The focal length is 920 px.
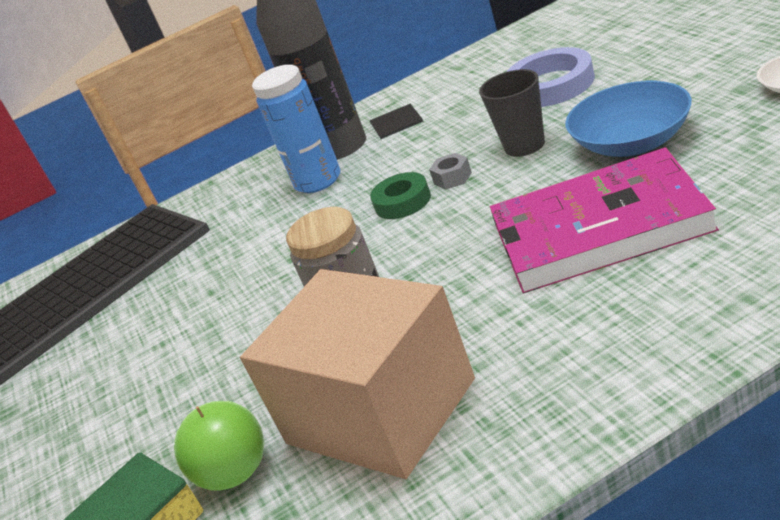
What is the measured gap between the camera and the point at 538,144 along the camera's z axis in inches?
40.26

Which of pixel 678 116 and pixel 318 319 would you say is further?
pixel 678 116

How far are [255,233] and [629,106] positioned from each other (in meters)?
0.445

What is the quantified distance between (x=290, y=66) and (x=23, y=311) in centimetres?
41.9

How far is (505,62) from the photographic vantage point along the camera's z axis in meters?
1.243

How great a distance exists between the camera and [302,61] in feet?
3.579

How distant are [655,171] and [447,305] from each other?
0.951ft

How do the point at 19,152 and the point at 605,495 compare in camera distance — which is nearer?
the point at 605,495

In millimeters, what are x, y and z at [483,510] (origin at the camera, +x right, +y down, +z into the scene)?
(65, 176, 647)

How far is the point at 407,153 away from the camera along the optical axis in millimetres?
1120

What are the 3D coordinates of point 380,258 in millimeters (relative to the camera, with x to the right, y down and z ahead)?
(-10, -1, 949)

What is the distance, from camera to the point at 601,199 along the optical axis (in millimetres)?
868

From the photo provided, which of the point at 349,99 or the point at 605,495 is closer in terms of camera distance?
the point at 605,495

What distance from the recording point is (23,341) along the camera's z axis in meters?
1.006

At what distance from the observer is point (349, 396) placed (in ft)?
2.165

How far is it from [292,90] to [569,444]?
0.550 meters

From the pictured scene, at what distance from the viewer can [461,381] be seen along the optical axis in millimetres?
741
